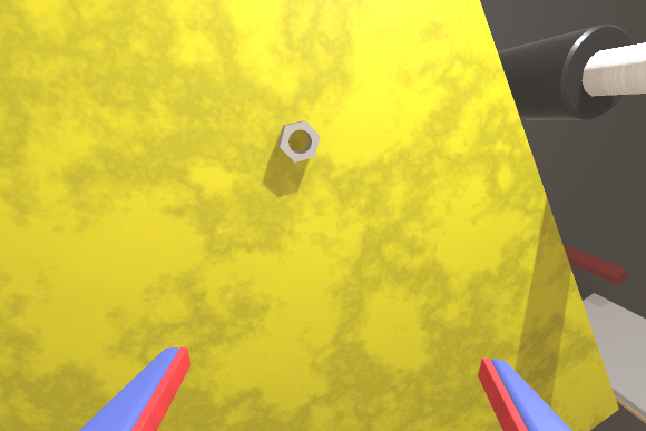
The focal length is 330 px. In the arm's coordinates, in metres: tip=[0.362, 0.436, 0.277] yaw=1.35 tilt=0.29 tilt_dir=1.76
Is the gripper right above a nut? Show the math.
Nut: at (310, 146)
Where the gripper would land: (272, 194)
Offset right in the picture ≈ 0.033 m
Offset up in the picture ≈ 0.045 m
Picture right, in the arm's axes = (cos(yaw), sin(yaw)) = (cos(1.35), sin(1.35)) = (0.219, 0.976)
Picture up, in the arm's axes = (-sin(yaw), cos(yaw)) = (-0.976, 0.219)
Move = offset right × picture right + offset up × picture up = 0.033 × (0.219, 0.976) + 0.045 × (-0.976, 0.219) = (-0.037, 0.042) m
Target = tip + move = (0.362, 0.436) + (-0.037, 0.042) = (0.325, 0.478) m
Length of the move = √((-0.037)² + 0.042²) = 0.056 m
Lined up (within 0.02 m)? 0.056 ≥ 0.02, so no
